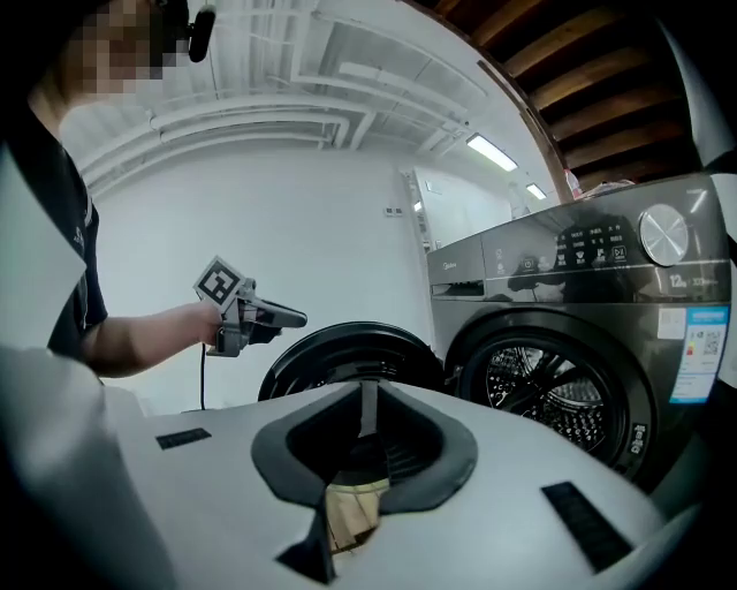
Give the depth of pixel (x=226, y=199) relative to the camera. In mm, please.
Around 1080 millimeters.

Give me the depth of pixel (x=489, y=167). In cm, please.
Roughly 227.2 centimeters from the viewpoint.

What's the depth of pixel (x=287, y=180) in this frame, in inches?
The depth is 49.7 inches.

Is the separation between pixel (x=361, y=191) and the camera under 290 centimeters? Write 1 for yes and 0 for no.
1

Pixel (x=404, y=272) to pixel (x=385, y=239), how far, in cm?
Best guess: 36.6 centimeters.

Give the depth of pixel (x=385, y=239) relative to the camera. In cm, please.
Around 157.3 centimeters.

